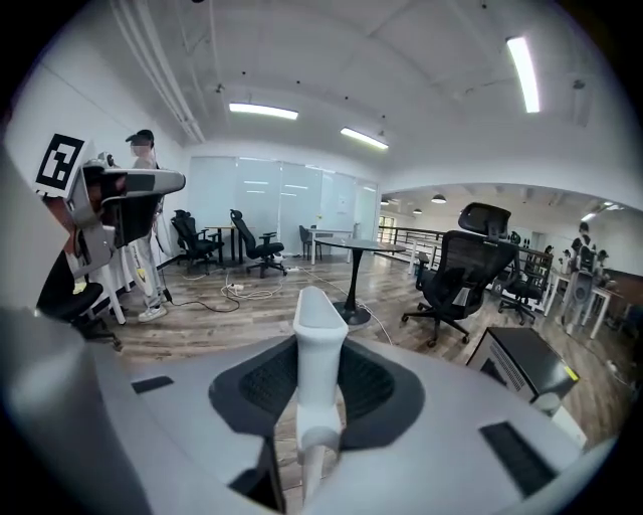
pixel (302, 221) depth from viewpoint:
3.78 m
camera range to pixel (270, 282):
2.05 m
pixel (362, 208) range from camera:
4.44 m
